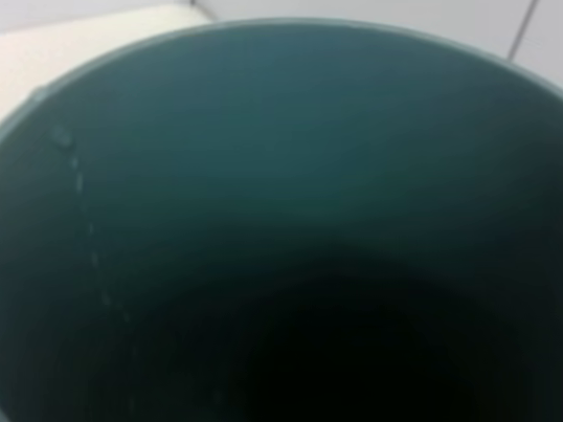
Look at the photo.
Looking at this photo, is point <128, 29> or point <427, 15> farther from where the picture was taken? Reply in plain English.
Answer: Between point <128, 29> and point <427, 15>, the one lying at greater depth is point <128, 29>.
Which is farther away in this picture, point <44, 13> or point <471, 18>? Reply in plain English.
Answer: Of point <44, 13> and point <471, 18>, the one sitting further away is point <44, 13>.
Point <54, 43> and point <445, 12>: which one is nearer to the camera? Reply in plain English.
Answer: Looking at point <54, 43> and point <445, 12>, what sits nearer the lens is point <445, 12>.
